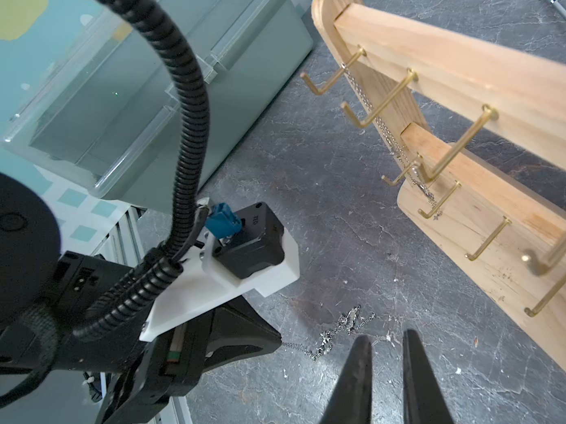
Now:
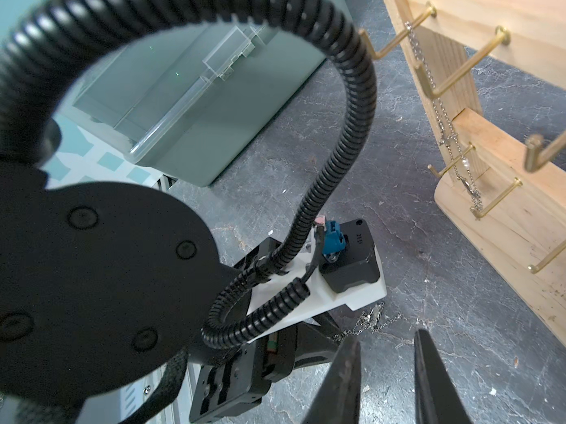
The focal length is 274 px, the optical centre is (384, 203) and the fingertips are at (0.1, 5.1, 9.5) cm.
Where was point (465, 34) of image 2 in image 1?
[389, 71]
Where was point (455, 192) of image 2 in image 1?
[415, 196]
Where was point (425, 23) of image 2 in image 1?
[360, 60]
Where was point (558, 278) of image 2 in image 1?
[504, 263]
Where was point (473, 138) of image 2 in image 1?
[418, 148]
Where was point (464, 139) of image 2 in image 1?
[413, 149]
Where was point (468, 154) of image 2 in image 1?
[418, 162]
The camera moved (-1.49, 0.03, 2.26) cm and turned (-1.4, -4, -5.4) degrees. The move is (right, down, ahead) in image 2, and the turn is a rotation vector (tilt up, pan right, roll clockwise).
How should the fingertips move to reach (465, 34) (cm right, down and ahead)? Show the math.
Match in image 1: (389, 71)
Lens distortion: small
Corrected for the turn = (389, 71) rotated by (1.4, 4, 5.4) degrees = (421, 64)
Shift in x = 421 - 465 = -44 px
Pixels from centre = 421 - 384 = 37 px
Depth = (focal length × move right - pixels from centre × move ahead) / shift = (274 × (-1.49) - 37 × 2.26) / (-44) = (-408.26 - 83.62) / (-44) = -491.88 / (-44) = 11.2 cm
Right of the camera ≈ 3.3 cm
Down from the camera ≈ -6.4 cm
From the fingertips = (right, down, depth) - fingertips = (3.3, -6.4, 11.2) - (0.1, 5.1, 9.5) = (3.2, -11.5, 1.7) cm
Between the fingers? no
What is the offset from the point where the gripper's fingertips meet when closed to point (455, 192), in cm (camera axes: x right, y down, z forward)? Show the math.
Match in image 1: (415, 196)
Lens distortion: small
Corrected for the turn = (415, 196) rotated by (1.4, 4, 5.4) degrees = (435, 193)
Shift in x = 435 - 455 = -20 px
Pixels from centre = 435 - 384 = 51 px
Depth = (focal length × move right - pixels from centre × move ahead) / shift = (274 × (-1.49) - 51 × 2.26) / (-20) = (-408.26 - 115.26) / (-20) = -523.52 / (-20) = 26.2 cm
Right of the camera = (x - centre x) × depth / focal length = (455 - 384) × 26.2 / 274 = 6.8 cm
Down from the camera = (y - centre y) × depth / focal length = (192 - 203) × 26.2 / 274 = -1.1 cm
From the fingertips = (right, down, depth) - fingertips = (6.8, -1.1, 26.2) - (0.1, 5.1, 9.5) = (6.7, -6.2, 16.7) cm
Between the fingers? no
